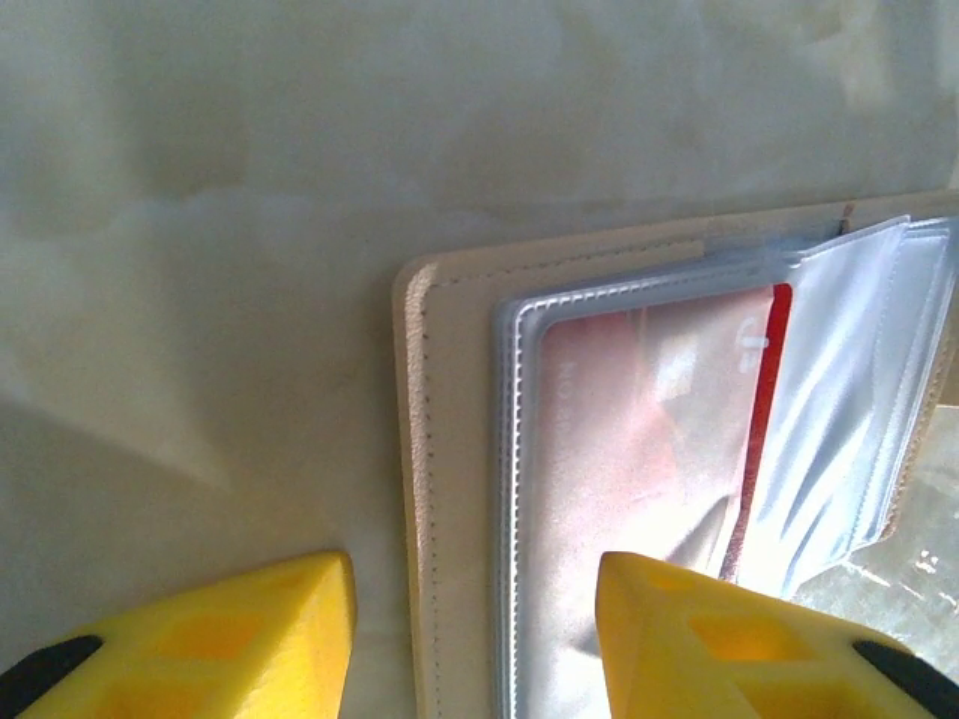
What is the current distance between the fingertips and the sleeved red card located at (x=660, y=436) (millimeters)? Answer: 38
